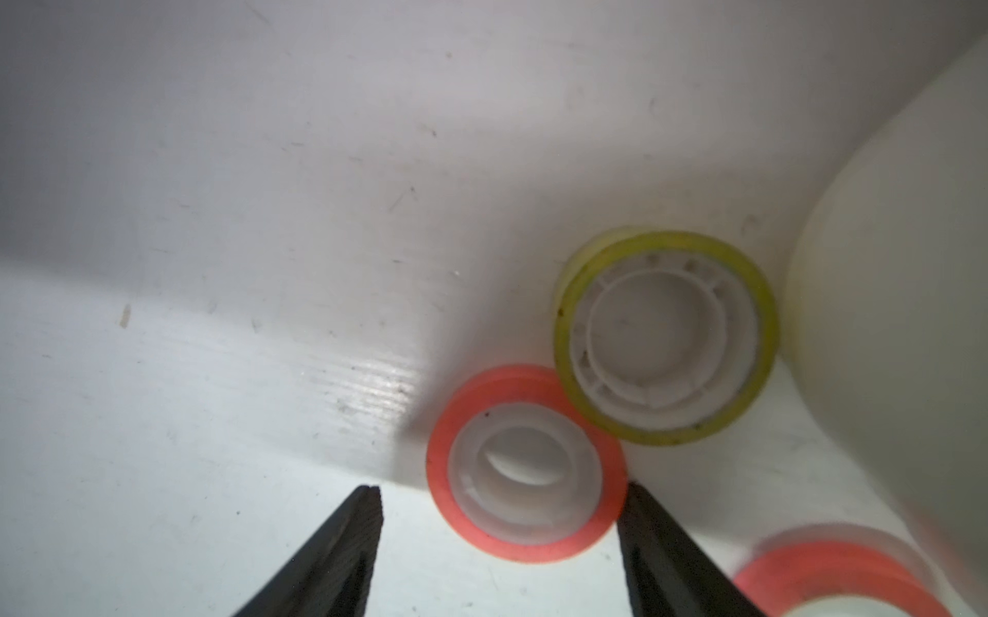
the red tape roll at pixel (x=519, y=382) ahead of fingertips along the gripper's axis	0.7 cm
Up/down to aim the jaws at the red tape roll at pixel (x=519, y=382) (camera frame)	up
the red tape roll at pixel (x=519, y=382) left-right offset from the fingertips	0.5 cm to the right
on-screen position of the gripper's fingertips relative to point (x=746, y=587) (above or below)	above
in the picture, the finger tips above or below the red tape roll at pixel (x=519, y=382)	below
